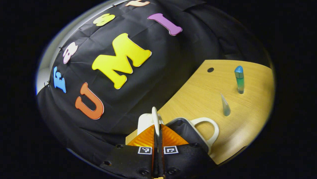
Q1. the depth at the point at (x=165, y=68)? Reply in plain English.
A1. The point at (x=165, y=68) is at a depth of 0.487 m.

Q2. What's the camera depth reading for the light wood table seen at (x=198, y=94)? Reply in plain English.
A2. The picture puts the light wood table seen at (x=198, y=94) at a depth of 0.407 m.

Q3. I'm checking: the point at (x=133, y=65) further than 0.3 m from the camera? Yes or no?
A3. Yes.

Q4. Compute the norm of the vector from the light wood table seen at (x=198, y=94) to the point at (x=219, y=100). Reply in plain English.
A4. The direct distance between the light wood table seen at (x=198, y=94) and the point at (x=219, y=100) works out to 0.137 m.

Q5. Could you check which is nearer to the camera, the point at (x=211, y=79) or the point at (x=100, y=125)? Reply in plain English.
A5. When the point at (x=211, y=79) and the point at (x=100, y=125) are compared by distance to the camera, the closer is the point at (x=211, y=79).

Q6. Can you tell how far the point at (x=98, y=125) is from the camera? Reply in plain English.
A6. The camera sees the point at (x=98, y=125) at a depth of 0.480 m.

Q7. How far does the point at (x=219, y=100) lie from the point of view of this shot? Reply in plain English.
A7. The distance between the lens and the point at (x=219, y=100) is 0.281 m.

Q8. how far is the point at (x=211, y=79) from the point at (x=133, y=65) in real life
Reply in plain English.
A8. As the crow flies, the point at (x=133, y=65) to the point at (x=211, y=79) is 0.486 m.

